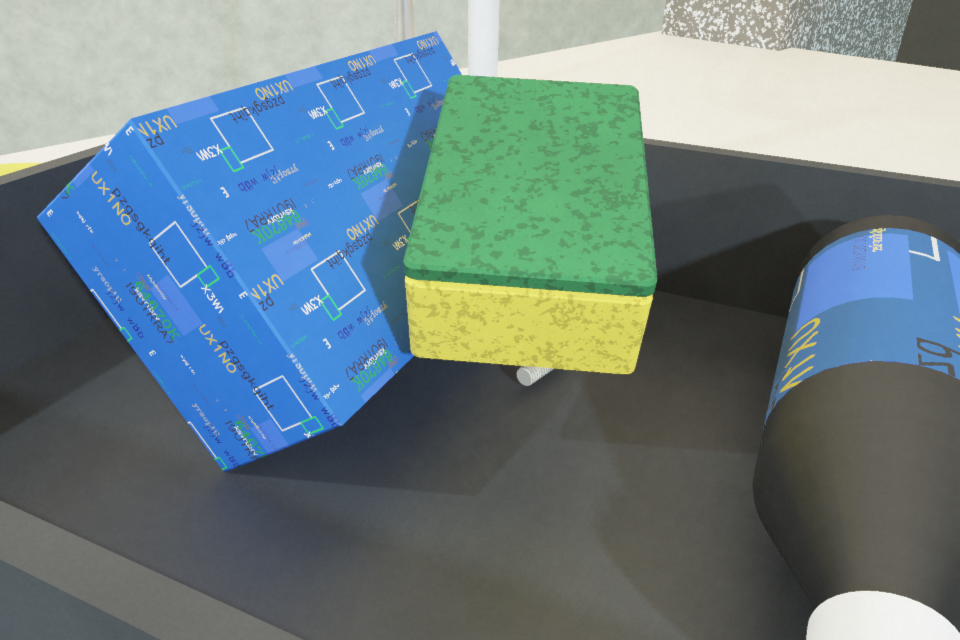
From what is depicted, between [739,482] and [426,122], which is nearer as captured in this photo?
[739,482]

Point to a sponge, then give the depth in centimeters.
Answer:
(533, 227), 21.6 centimeters

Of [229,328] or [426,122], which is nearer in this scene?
[229,328]

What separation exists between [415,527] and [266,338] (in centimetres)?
7.4

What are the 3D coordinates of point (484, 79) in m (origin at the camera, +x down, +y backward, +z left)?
(-0.088, -0.274, -0.002)

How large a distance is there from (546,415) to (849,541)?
12.8 cm

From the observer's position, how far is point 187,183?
20.2 cm

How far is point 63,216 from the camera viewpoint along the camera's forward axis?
0.737ft

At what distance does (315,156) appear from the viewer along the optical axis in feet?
0.800

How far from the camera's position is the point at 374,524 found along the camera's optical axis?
0.230m

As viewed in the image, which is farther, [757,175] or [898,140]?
[898,140]

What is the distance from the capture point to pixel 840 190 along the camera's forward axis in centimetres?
31.5

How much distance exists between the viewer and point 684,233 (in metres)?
0.352

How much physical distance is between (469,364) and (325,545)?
0.108 metres

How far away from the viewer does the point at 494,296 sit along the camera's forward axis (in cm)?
20.9

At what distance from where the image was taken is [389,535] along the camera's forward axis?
0.227 m

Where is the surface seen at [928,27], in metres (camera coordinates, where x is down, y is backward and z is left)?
(-1.125, -2.874, -1.725)
